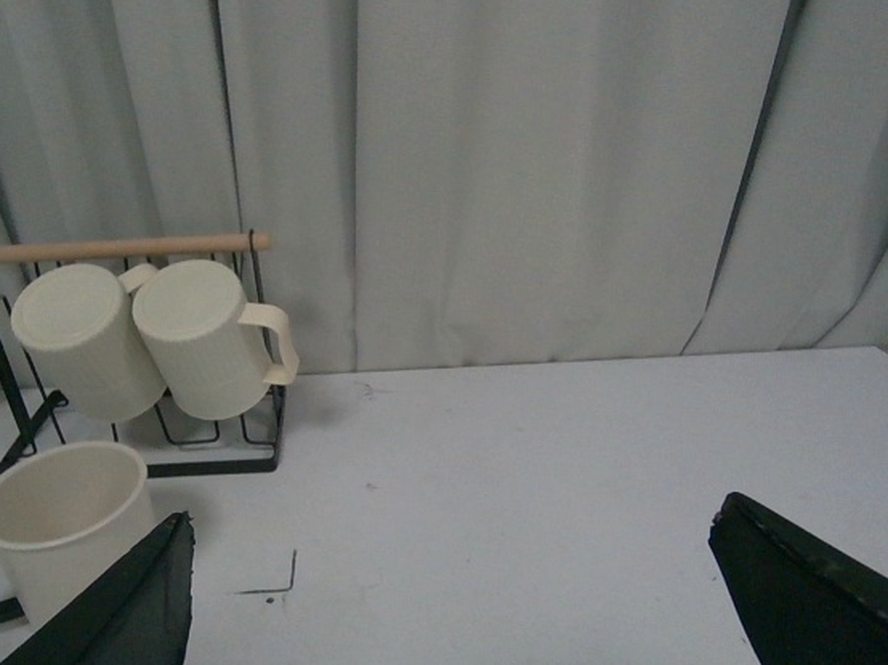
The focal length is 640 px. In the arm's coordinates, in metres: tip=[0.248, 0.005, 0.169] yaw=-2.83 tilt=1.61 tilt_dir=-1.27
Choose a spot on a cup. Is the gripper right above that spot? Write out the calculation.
Cup: pixel (71, 508)
Where the gripper would land: below the picture
Gap right in the picture ≈ -0.220 m
Gap up in the picture ≈ 0.260 m
Picture right, in the arm's axes = (cos(yaw), sin(yaw)) = (cos(-2.83), sin(-2.83)) = (-0.952, -0.307)
Picture up, in the arm's axes = (-sin(yaw), cos(yaw)) = (0.307, -0.952)
Move = gap right * picture right + gap up * picture up = -0.220 * (-0.952, -0.307) + 0.260 * (0.307, -0.952) = (0.289, -0.180) m
Goal = tip + move = (0.248, 0.005) + (0.289, -0.180) = (0.537, -0.175) m
Length of the move = sqrt(0.289^2 + (-0.180)^2) = 0.340 m
Lined up (within 0.02 m)? 0.340 >= 0.02, so no
